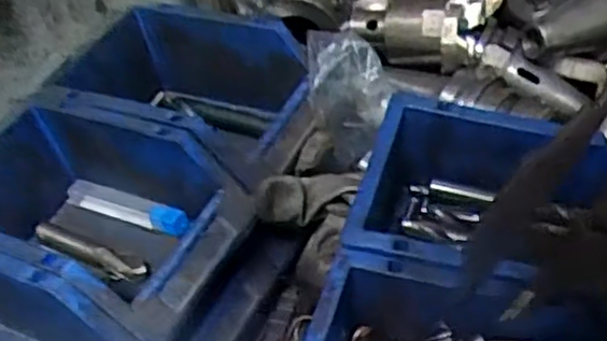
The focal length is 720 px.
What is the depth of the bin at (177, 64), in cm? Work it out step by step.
Opposite edges: (68, 61), (303, 78)
Real size ≈ 15.5 cm
Size in the image = √((303 − 68)² + (78 − 61)²) = 236 px
Distance = focal length × real size / size in the image = 720 × 15.5 / 236 = 47.3 cm
